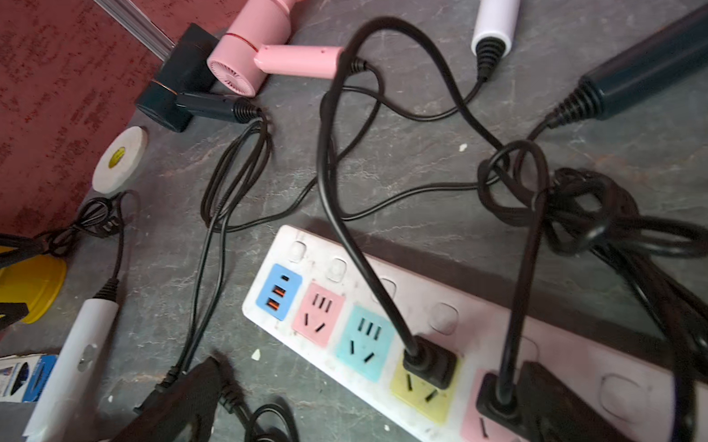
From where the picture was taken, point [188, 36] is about 47 cm away.
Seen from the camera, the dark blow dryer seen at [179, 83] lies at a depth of 45 cm.
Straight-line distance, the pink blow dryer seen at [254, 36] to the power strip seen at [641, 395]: 47 cm.
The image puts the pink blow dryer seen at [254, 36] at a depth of 39 cm.
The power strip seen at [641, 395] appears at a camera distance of 13 cm.
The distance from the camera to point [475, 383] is 16 cm.
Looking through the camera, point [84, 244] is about 49 cm away.
